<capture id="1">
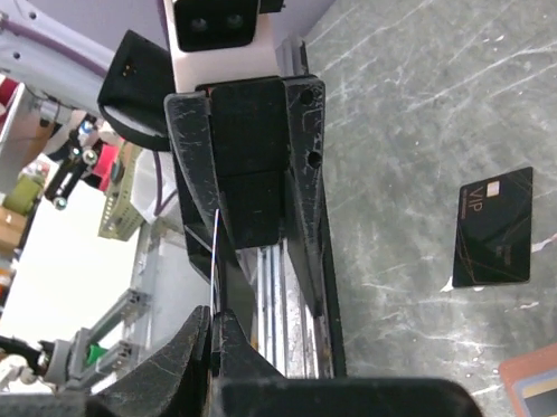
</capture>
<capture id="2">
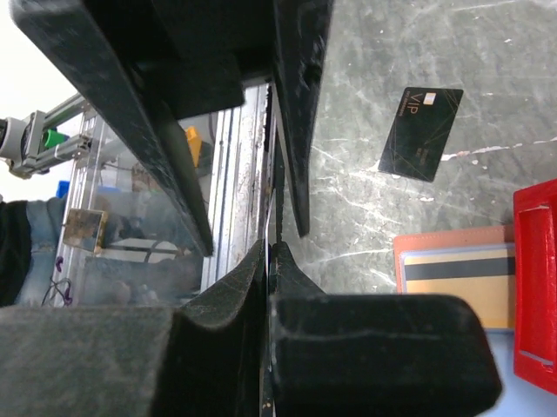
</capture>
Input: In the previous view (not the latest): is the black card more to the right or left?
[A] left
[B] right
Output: [B]
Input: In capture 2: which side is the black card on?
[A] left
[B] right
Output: [B]
